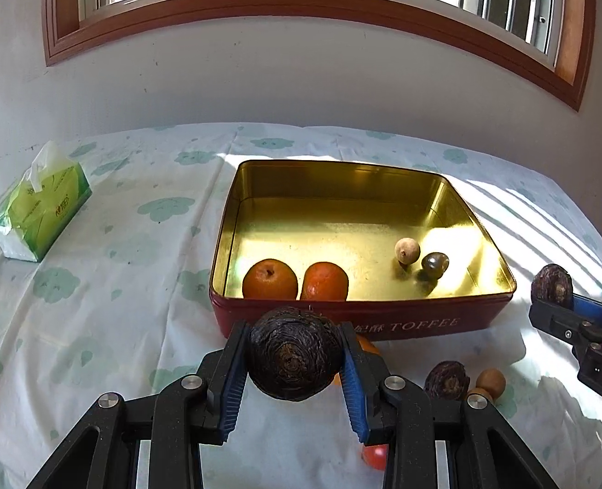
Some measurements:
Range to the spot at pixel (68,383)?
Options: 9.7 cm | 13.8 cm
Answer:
13.8 cm
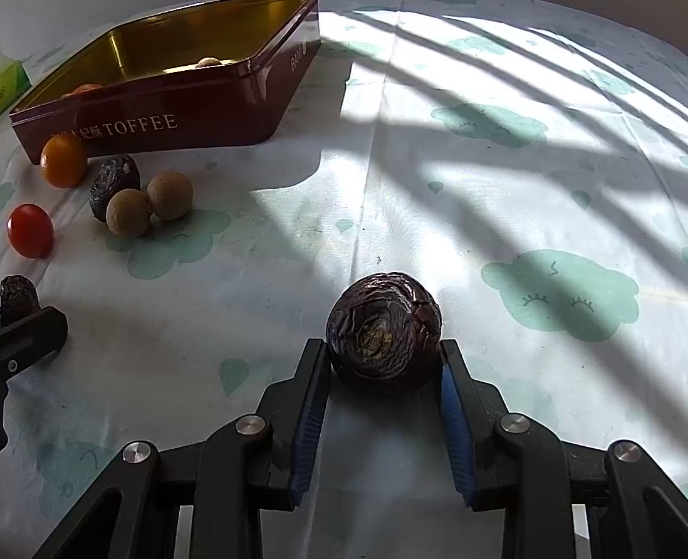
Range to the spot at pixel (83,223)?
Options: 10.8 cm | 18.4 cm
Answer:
18.4 cm
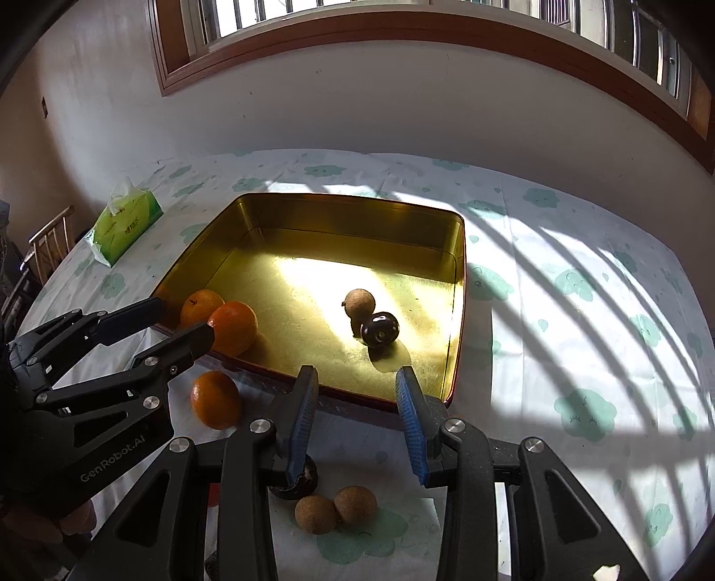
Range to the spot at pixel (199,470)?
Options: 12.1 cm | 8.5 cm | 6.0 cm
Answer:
6.0 cm
